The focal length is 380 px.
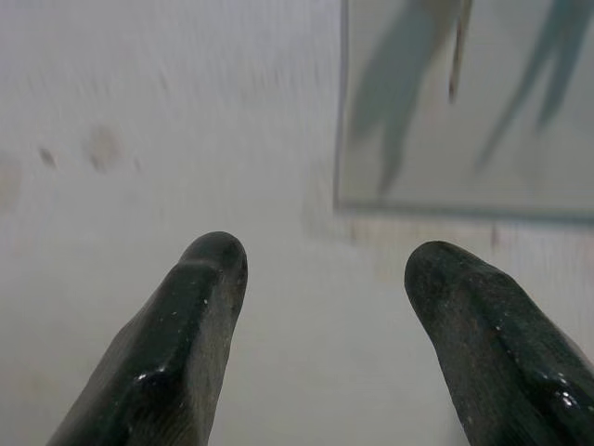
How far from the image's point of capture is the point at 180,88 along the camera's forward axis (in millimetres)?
217

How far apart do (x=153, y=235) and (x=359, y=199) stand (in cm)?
14.6

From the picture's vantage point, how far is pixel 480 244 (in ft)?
0.753

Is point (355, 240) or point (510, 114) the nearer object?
point (510, 114)

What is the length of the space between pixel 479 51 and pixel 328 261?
147mm

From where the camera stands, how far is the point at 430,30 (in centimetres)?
18.1

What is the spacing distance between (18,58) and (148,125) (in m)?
0.085

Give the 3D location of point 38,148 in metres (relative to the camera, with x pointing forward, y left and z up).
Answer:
(0.250, 0.174, 0.050)

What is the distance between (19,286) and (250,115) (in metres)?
0.251

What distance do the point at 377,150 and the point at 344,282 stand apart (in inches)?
3.69

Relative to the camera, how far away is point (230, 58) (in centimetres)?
20.5

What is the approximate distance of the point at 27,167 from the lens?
259 millimetres

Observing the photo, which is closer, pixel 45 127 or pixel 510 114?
pixel 510 114

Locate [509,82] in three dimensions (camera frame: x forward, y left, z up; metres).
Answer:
(0.186, -0.103, 0.070)

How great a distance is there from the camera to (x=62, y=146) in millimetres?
247

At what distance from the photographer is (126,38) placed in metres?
0.209

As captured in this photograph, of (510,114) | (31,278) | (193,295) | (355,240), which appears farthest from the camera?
(31,278)

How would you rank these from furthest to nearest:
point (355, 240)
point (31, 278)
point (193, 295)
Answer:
1. point (31, 278)
2. point (355, 240)
3. point (193, 295)

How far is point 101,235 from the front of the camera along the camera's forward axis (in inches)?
10.79

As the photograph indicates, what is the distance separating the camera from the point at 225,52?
20.4 cm

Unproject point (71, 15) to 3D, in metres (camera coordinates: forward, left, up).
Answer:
(0.208, 0.127, 0.115)

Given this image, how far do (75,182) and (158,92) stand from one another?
9.4 cm

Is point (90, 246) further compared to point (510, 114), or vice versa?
point (90, 246)
